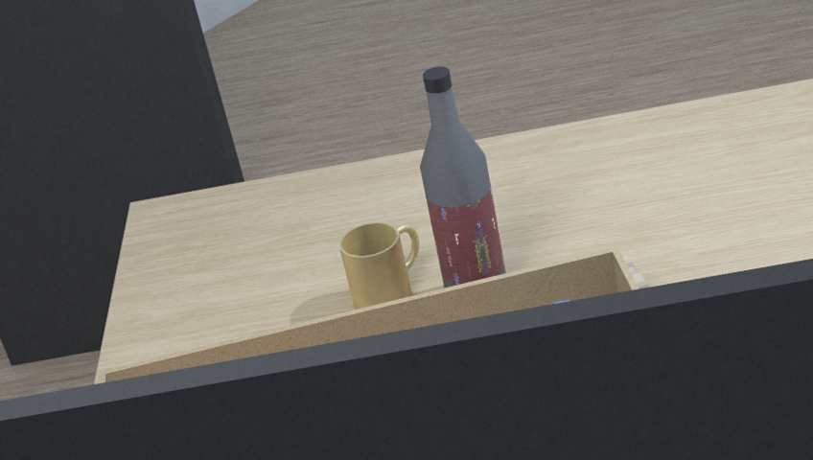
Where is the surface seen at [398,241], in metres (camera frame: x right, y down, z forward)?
(-0.010, 0.013, 1.756)

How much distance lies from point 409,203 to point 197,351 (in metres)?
0.439

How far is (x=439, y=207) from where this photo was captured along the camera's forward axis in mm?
1682

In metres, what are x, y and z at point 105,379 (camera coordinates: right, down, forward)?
(-0.334, 0.166, 1.651)

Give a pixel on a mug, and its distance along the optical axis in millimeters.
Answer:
(378,263), 1742 millimeters

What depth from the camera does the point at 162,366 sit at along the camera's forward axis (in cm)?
166.3

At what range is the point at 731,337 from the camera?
2.921ft

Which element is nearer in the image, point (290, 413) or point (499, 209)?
point (290, 413)

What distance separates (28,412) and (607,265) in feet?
2.998

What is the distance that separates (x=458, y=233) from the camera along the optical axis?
66.64 inches

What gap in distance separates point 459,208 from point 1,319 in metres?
1.562

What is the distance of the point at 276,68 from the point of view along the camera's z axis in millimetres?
3953

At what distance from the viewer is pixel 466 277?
67.98 inches

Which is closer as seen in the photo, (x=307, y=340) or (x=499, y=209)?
(x=307, y=340)

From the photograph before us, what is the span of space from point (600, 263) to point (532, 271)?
0.079 metres

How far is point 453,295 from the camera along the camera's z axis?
1674 mm

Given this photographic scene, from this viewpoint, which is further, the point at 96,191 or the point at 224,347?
the point at 96,191

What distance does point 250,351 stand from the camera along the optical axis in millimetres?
1671
